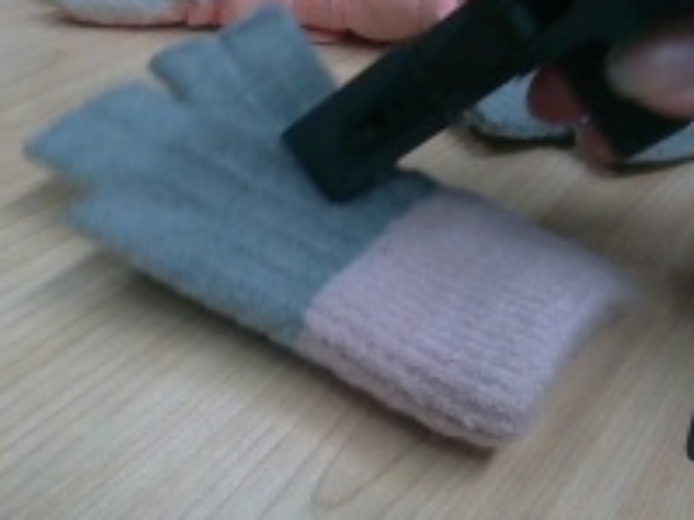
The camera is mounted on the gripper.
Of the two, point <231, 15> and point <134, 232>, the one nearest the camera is point <134, 232>.
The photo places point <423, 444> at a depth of 16.6 centimeters.
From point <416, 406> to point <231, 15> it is 23.6 centimeters.
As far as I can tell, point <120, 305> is 19.1 centimeters from the camera.
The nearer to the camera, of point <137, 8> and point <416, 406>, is point <416, 406>.
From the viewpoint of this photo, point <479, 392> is 15.6 centimeters away.
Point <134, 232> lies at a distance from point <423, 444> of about 8.5 centimeters.
